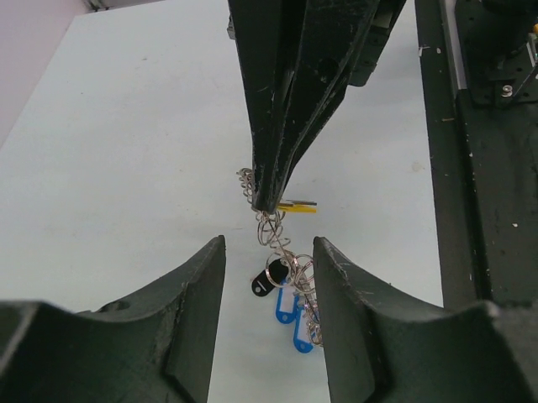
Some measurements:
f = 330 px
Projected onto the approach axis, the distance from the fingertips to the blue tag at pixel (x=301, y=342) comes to 2 centimetres.
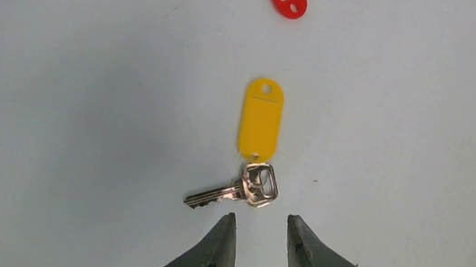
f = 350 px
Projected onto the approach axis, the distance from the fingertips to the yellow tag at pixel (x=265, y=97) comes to 9 centimetres.
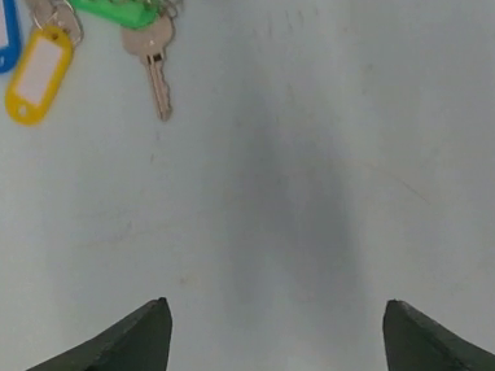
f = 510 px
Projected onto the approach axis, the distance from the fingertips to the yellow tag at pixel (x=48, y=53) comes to 16 centimetres.
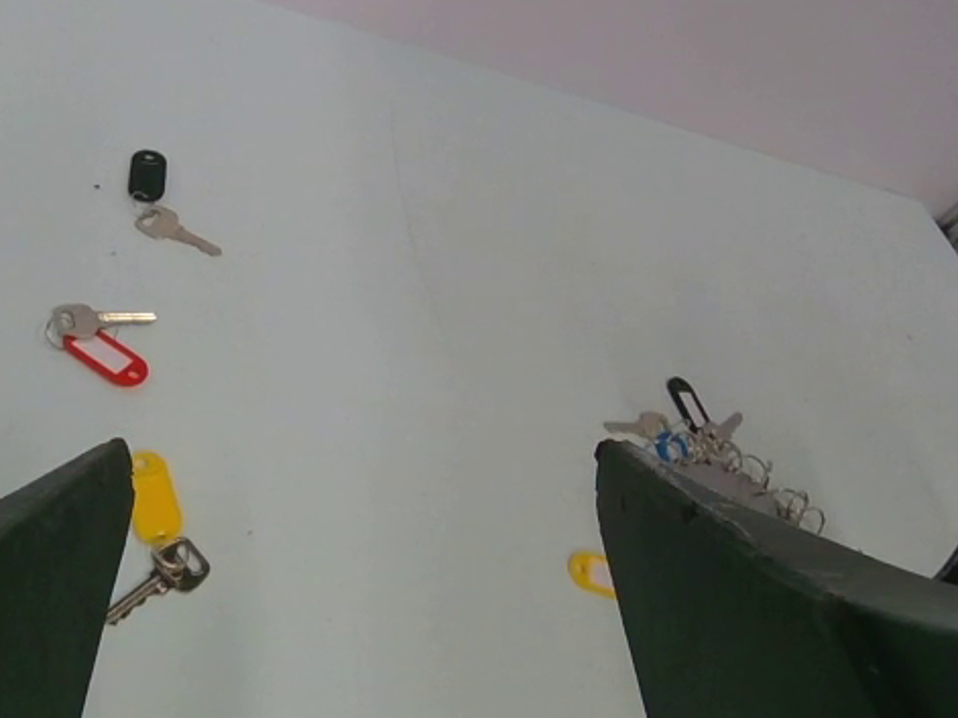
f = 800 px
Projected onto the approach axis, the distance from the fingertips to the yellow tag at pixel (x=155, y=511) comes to 11 centimetres.
